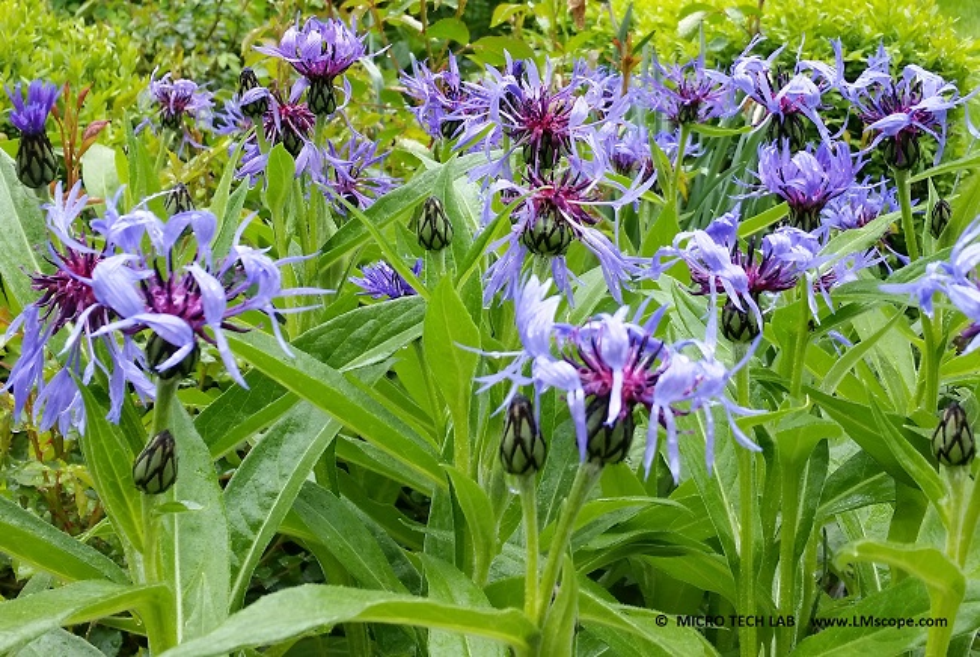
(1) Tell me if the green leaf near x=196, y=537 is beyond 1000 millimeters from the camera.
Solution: No
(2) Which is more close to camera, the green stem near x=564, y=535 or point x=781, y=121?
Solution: The green stem near x=564, y=535
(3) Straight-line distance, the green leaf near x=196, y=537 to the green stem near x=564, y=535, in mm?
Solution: 126 millimeters
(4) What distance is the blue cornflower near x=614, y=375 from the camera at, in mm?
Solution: 423 millimeters
